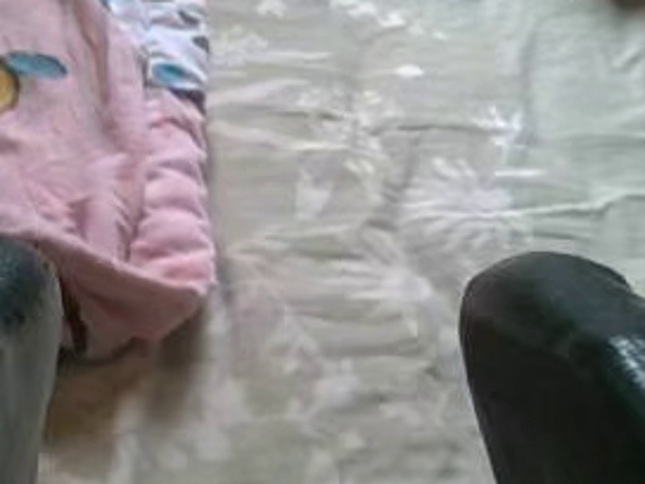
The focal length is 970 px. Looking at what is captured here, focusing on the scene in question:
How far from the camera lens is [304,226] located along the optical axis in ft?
2.016

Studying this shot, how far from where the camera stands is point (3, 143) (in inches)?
23.07

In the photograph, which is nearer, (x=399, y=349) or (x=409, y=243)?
(x=399, y=349)

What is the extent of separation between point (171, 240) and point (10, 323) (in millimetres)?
465

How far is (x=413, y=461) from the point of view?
1.635ft

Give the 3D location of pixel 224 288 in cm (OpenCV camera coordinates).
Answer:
(-5.9, 2.7, 55.5)

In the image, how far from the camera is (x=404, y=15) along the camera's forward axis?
0.850m

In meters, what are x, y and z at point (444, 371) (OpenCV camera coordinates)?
(0.067, 0.073, 0.551)

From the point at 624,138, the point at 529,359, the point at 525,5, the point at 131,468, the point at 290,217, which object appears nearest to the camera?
the point at 529,359

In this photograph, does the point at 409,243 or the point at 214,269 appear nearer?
the point at 214,269

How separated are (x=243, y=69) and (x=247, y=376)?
0.300m

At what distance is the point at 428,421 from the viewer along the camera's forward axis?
52.1cm

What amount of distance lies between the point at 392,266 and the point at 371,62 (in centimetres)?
23.7

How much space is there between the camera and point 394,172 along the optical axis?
2.239 feet

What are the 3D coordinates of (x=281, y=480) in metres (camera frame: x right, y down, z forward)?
(-0.022, 0.117, 0.469)

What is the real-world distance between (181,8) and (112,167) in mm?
224

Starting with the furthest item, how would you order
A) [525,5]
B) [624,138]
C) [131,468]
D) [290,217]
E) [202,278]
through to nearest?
[525,5] → [624,138] → [290,217] → [202,278] → [131,468]

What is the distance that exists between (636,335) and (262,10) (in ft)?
2.476

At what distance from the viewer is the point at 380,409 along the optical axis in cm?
51.8

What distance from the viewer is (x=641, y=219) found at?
2.303ft

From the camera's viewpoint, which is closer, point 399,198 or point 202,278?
point 202,278

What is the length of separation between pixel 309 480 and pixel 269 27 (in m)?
0.432

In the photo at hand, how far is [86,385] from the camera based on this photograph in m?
0.473
